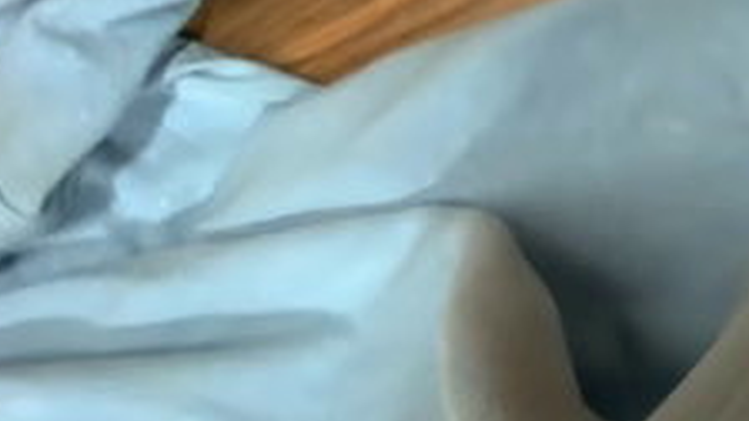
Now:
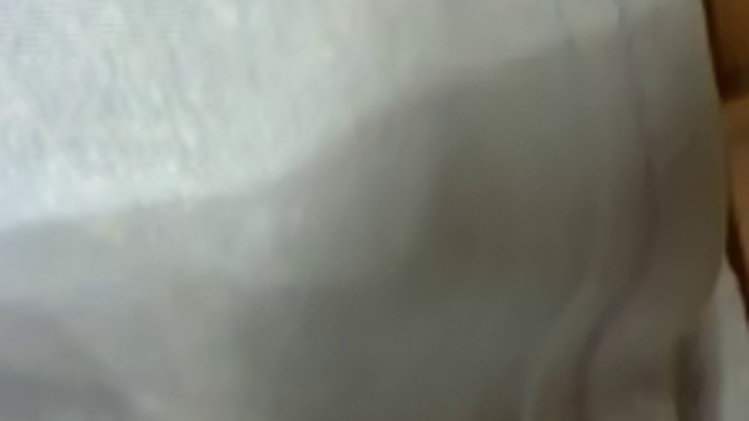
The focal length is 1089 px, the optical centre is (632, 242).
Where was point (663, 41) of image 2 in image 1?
out of view
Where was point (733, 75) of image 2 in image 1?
out of view
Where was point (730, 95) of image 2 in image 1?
out of view
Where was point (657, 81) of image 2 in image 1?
out of view
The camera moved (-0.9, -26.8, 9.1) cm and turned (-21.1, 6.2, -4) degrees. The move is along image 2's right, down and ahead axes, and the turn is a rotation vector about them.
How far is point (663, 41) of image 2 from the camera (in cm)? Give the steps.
Match in image 1: out of view, so can't triangulate
Depth: about 12.0 cm
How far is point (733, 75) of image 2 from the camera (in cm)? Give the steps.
Match in image 1: out of view, so can't triangulate
Depth: about 12.1 cm
